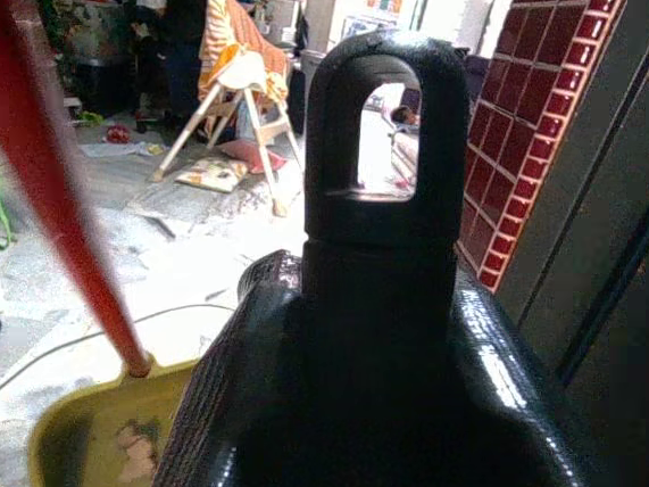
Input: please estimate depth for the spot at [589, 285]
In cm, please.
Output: Depth: 40.7 cm.
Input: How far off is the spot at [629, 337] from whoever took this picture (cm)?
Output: Somewhere near 41.4 cm.
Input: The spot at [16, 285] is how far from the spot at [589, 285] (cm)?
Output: Straight line: 142.0 cm.
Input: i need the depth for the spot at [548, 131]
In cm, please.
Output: That's 37.5 cm.
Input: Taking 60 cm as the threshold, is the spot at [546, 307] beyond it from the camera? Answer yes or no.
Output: No.
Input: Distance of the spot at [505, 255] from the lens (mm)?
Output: It's 418 mm away.
